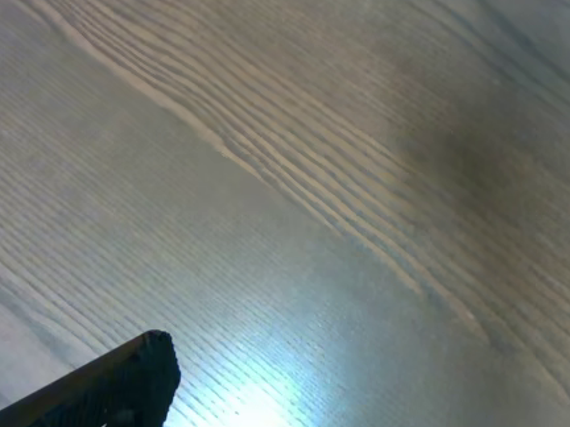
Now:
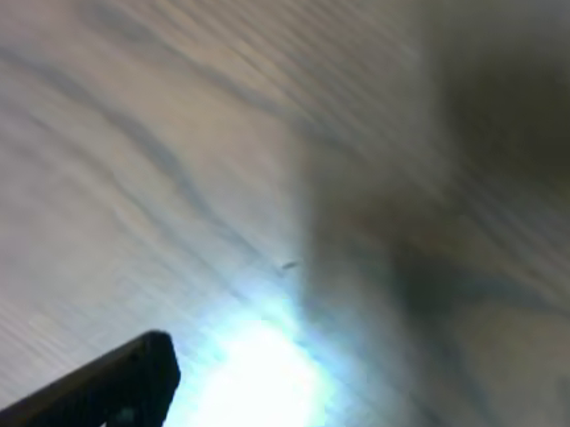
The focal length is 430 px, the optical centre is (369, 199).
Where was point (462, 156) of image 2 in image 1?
out of view
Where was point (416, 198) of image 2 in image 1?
out of view
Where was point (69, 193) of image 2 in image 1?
out of view
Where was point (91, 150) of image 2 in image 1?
out of view
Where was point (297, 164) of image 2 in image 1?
out of view
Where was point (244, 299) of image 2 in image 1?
out of view
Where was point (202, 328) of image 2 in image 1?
out of view
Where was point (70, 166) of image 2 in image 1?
out of view
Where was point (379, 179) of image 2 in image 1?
out of view
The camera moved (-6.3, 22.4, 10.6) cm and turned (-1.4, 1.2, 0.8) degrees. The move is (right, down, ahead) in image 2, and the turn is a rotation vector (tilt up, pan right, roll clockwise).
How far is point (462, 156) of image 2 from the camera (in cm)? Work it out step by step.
Same point in image 1: out of view, so can't triangulate
Depth ~ 20.1 cm
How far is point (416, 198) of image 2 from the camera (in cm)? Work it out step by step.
Same point in image 1: out of view, so can't triangulate
Depth ~ 19.6 cm
